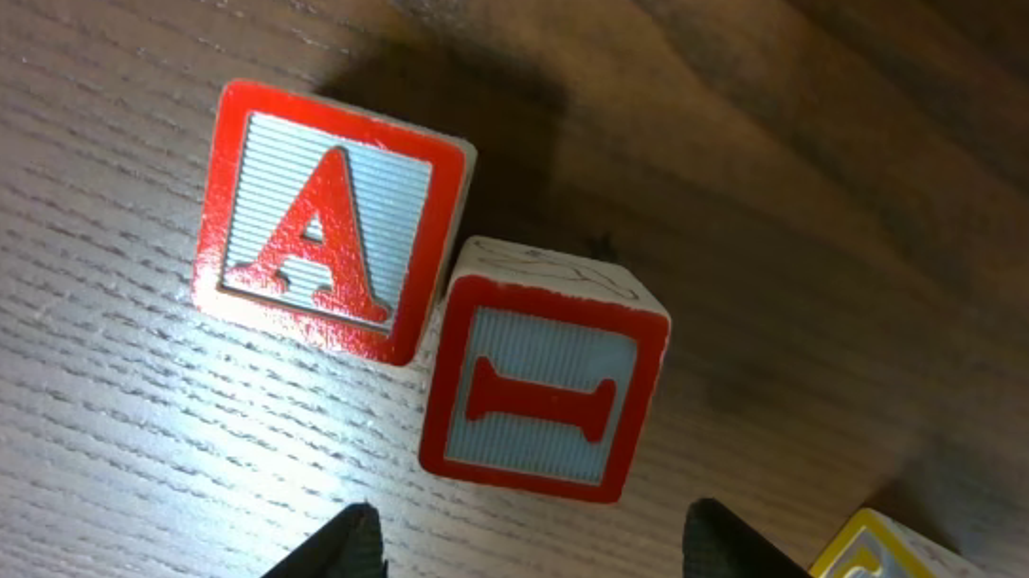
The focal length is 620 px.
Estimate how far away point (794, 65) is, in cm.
10.1
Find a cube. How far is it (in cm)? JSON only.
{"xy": [899, 577], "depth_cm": 11.0}
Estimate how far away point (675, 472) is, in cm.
12.2
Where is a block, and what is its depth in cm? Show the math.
Location: (334, 179)
Endpoints: (207, 193), (446, 255)
Span in the image = √((446 − 207)² + (255 − 193)²) = 247 px
Actual span ≈ 3.0 cm
Distance = focal length × actual span / span in the image = 620 × 3.0 / 247 = 7.5 cm
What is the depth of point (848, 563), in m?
0.12
